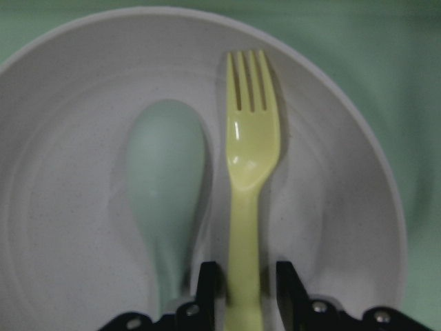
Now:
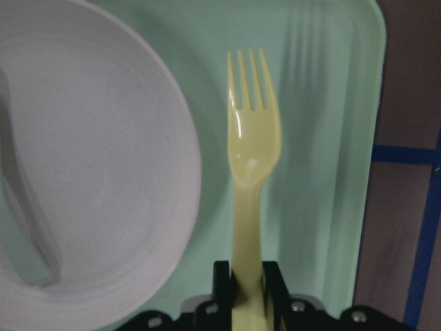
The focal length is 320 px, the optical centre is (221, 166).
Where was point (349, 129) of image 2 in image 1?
out of view
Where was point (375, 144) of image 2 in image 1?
out of view
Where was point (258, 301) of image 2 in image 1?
moved
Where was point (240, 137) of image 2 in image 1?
moved
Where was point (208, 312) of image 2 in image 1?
on the gripper
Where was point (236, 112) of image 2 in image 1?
moved
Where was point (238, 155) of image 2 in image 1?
moved
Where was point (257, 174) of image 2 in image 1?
moved
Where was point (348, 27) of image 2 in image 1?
out of view
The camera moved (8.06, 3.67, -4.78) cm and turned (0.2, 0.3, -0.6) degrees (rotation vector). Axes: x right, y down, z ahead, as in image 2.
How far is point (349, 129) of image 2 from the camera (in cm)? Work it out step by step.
Match in image 1: out of view, so can't triangulate
Depth ~ 19.1 cm
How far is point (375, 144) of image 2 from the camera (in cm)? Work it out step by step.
Match in image 1: out of view, so can't triangulate
Depth ~ 19.3 cm
